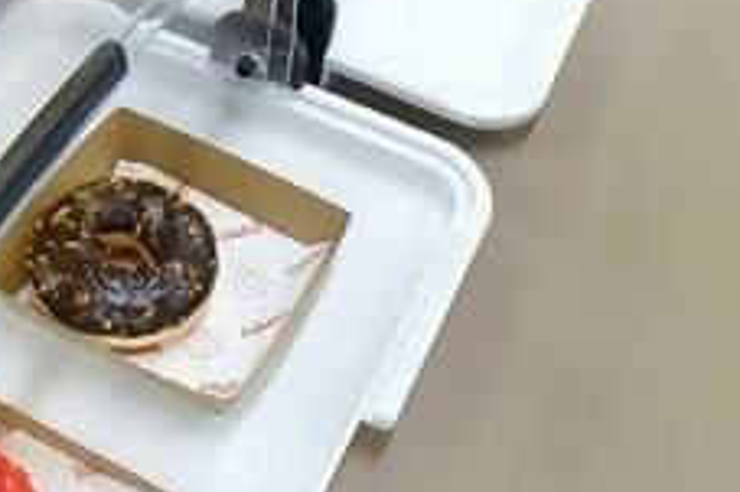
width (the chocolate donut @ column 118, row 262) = 9.2 cm.
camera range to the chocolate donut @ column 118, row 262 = 55.7 cm.
